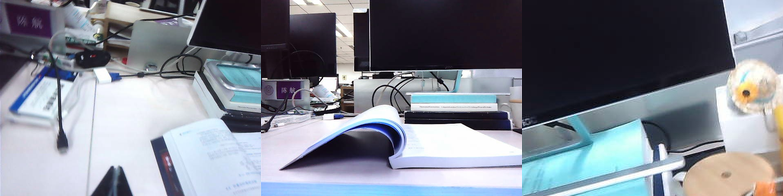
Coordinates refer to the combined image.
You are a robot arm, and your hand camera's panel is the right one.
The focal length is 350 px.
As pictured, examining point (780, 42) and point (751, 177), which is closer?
point (751, 177)

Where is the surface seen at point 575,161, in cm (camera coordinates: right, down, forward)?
(-11.0, 9.1, 49.0)

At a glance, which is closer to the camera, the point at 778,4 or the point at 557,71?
the point at 557,71

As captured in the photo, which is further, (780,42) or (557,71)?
(780,42)

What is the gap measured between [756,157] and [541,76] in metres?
0.275

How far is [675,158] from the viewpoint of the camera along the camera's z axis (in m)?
0.425

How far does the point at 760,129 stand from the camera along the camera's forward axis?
436 mm

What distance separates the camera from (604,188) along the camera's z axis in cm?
41.1

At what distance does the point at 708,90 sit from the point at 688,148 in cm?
11.3

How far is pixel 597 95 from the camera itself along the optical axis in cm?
42.6

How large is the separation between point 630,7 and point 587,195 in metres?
0.224

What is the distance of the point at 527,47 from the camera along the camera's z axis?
0.402m

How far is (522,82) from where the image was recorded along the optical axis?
414mm

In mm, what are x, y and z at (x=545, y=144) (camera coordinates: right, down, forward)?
(-181, 79, 577)

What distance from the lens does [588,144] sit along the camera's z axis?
531 millimetres

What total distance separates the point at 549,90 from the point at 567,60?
0.044 metres

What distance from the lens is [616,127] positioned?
0.627 m
